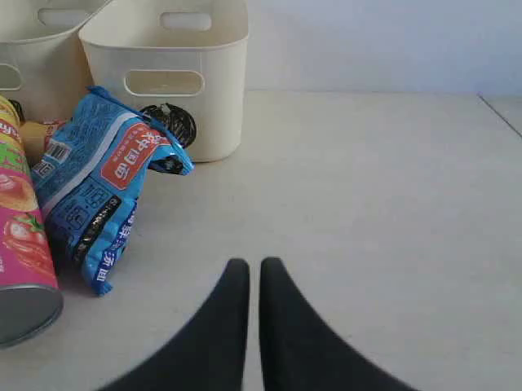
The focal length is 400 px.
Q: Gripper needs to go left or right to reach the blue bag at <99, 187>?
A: Left.
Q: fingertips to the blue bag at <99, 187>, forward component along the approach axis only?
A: About 21.0 cm.
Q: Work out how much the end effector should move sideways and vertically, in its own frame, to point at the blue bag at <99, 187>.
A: Left 12.9 cm, down 5.2 cm.
